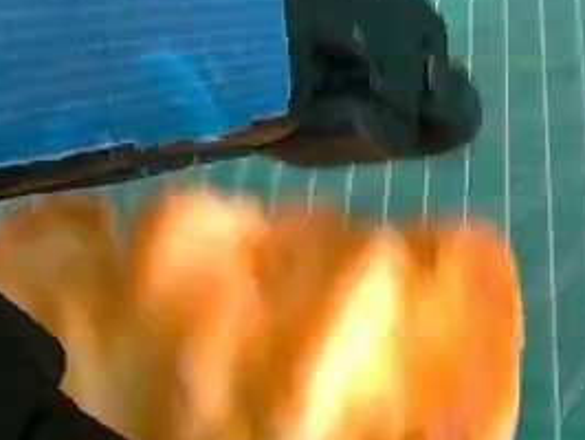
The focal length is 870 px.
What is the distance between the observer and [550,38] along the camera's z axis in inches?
9.36

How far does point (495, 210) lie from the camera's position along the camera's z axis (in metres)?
0.207

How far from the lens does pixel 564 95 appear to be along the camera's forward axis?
22.5 cm

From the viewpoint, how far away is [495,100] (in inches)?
8.98

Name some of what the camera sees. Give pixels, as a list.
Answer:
- long bread (280,357)

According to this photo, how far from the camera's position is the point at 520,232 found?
0.660 ft
